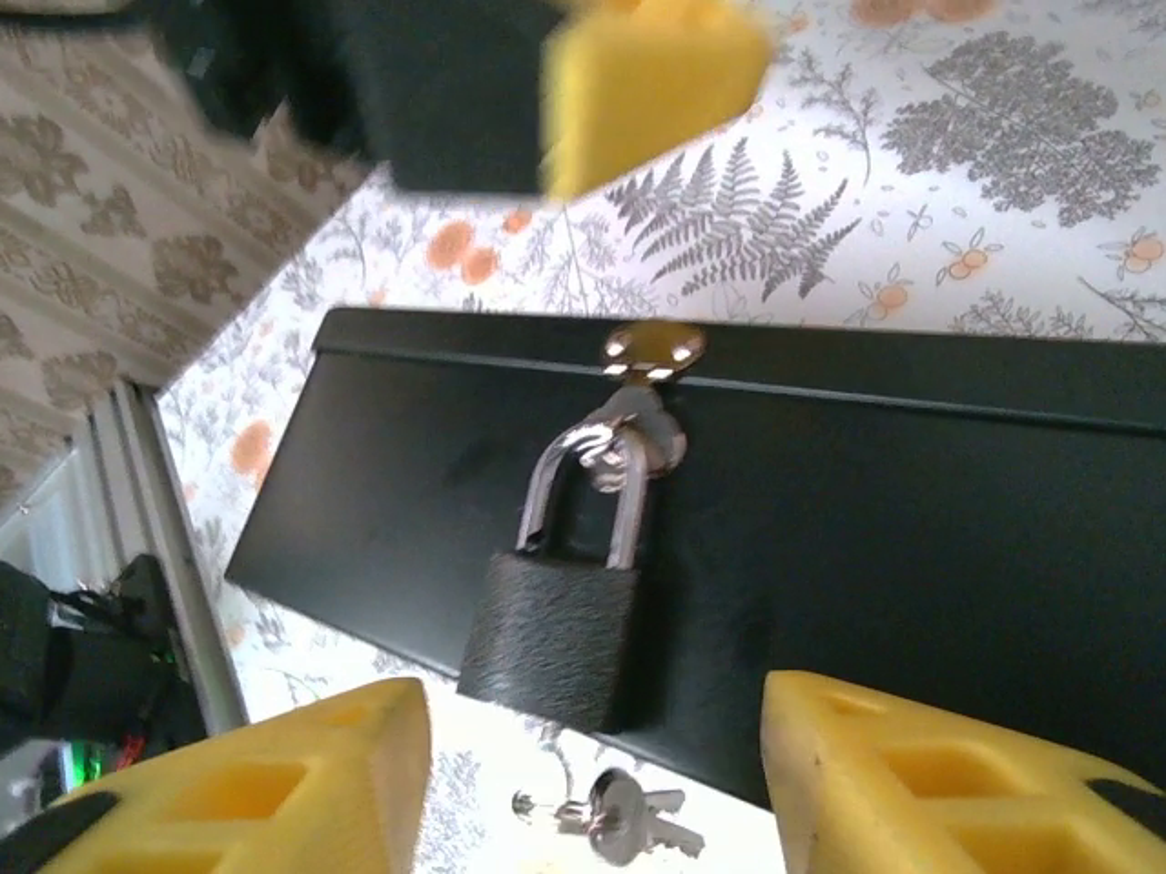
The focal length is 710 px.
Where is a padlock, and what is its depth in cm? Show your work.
Pixel: (552, 623)
Edge pixels: (536, 714), (575, 427)
Size in pixels = √((575 − 536)² + (714 − 427)²) = 290 px
Actual size ≈ 5.6 cm
Distance = focal length × actual size / size in pixels = 710 × 5.6 / 290 = 13.7 cm
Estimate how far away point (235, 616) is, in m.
0.446
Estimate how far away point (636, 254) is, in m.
0.410
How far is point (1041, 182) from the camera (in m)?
0.314
